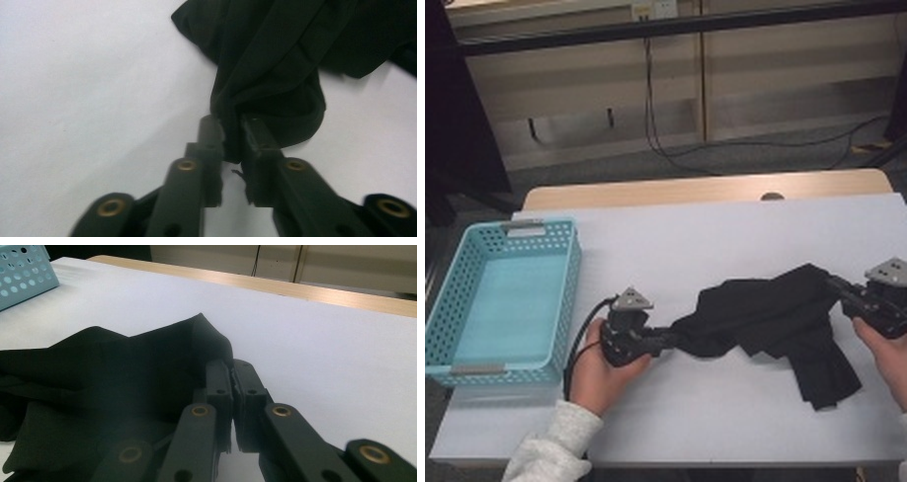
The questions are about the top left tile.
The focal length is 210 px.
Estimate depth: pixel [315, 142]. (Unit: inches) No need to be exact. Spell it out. five inches
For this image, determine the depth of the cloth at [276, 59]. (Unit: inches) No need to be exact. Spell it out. four inches
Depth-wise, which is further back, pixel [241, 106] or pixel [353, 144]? pixel [353, 144]
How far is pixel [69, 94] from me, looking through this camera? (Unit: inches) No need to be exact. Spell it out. five inches
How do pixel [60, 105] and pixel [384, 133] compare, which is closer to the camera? pixel [60, 105]
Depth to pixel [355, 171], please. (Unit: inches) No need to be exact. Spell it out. five inches
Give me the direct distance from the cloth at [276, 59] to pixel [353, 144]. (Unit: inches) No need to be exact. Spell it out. four inches
